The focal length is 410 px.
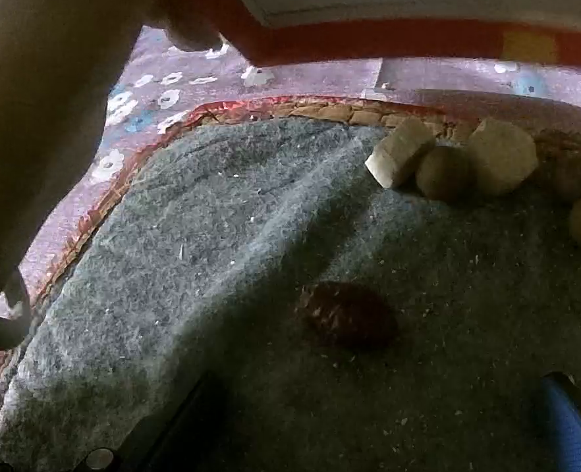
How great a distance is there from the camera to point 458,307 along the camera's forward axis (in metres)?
0.121

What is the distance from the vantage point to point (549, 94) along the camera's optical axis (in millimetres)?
196

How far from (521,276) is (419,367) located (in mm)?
50

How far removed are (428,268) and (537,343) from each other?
1.77 inches

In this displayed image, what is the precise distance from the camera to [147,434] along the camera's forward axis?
8.2 cm

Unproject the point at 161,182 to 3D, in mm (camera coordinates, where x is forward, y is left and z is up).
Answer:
(182, 61, 25)

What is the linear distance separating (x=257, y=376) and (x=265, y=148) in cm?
10.7

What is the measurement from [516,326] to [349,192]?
0.081 meters

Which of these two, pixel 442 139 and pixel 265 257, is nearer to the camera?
pixel 265 257

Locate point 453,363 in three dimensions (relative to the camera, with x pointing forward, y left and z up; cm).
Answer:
(10.9, -4.7, -3.8)

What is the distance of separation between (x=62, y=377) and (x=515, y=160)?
0.190 meters

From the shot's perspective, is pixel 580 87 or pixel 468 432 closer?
pixel 468 432

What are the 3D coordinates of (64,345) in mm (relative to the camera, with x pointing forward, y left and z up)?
(131, 86, -37)

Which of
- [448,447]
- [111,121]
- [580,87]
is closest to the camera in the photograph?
[448,447]

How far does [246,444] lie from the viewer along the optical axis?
0.103 meters

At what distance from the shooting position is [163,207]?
17.0 centimetres

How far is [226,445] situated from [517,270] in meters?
0.111

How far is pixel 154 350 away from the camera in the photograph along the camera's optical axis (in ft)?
0.417

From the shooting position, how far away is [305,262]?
0.141 m

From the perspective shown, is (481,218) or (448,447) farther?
(481,218)

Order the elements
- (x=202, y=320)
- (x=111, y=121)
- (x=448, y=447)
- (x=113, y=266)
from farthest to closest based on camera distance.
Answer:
(x=111, y=121)
(x=113, y=266)
(x=202, y=320)
(x=448, y=447)

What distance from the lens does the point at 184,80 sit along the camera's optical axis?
0.275m

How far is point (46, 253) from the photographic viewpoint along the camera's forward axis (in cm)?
16.8
